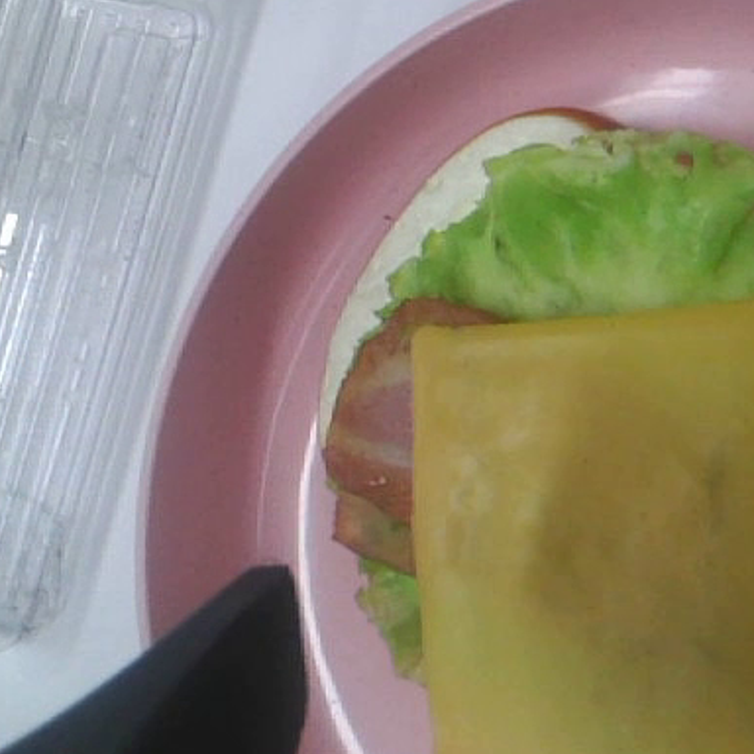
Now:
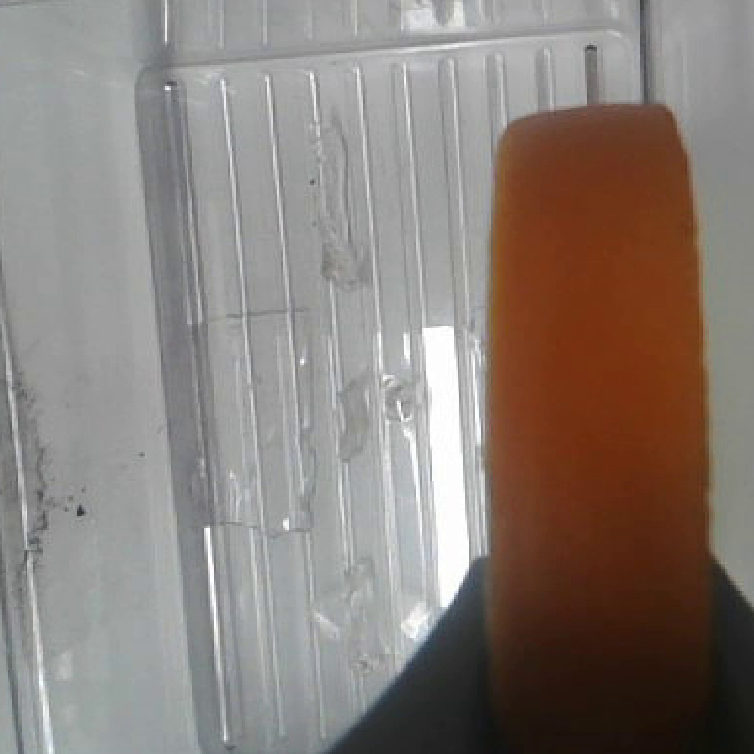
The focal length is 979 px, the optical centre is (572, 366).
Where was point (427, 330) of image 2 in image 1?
out of view
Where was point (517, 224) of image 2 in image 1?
moved
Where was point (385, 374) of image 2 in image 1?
out of view
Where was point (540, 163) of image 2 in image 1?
moved
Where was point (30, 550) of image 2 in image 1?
out of view
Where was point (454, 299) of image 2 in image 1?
out of view
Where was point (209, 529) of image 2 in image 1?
out of view
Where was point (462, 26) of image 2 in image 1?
out of view
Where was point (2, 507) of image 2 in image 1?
out of view
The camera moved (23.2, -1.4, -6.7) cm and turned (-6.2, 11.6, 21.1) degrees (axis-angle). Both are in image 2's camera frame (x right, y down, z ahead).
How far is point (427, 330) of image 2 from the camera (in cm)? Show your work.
In image 1: out of view, so can't triangulate
Depth by eye ≈ 22.7 cm
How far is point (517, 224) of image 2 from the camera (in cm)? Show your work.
In image 1: it moved, so can't triangulate
Depth by eye ≈ 9.3 cm
